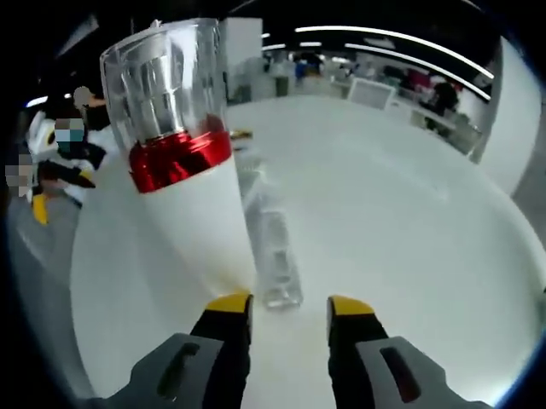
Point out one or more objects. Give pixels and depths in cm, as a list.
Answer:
- tilted white bottle (191, 213): 5.7 cm
- bench (410, 221): 19.6 cm

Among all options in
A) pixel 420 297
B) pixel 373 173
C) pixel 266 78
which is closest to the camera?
pixel 420 297

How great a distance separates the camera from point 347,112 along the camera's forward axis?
1.858 feet

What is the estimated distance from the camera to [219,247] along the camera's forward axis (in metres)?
0.076

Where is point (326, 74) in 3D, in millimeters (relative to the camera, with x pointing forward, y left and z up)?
(2192, -670, 2202)

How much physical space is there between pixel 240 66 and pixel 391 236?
4.083m

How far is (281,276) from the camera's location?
0.477ft

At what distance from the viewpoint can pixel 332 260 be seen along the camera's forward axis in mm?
161

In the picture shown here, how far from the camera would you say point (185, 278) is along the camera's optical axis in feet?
0.469

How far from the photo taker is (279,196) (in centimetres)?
22.2

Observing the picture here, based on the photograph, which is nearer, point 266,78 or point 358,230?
point 358,230

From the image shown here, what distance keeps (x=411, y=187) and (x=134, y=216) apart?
0.437 meters

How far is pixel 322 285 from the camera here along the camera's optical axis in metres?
0.144

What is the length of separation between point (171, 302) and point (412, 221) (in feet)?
0.940

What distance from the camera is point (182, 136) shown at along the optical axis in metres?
0.044

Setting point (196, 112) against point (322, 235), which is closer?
point (196, 112)

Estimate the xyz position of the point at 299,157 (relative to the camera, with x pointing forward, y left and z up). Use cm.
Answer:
(29.5, -2.7, 9.5)

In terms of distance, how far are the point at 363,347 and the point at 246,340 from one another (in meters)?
0.049
